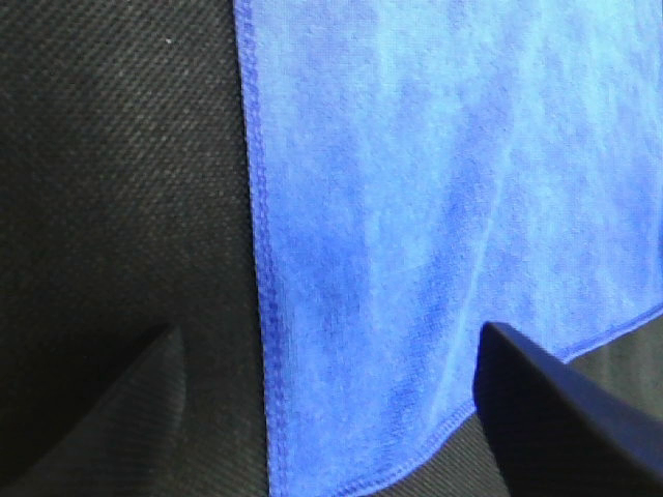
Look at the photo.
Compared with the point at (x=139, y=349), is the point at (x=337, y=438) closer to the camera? No
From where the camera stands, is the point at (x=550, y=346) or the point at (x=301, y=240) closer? The point at (x=301, y=240) is the nearer one.
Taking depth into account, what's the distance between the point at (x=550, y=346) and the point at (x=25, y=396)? 21.1 centimeters
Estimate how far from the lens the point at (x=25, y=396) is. About 10.4 centimeters.
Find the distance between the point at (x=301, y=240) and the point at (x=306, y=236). About 0.2 centimeters apart.
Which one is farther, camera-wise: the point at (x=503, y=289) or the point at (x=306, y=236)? the point at (x=503, y=289)
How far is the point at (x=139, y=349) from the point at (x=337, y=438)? It comes to 7.8 centimeters.
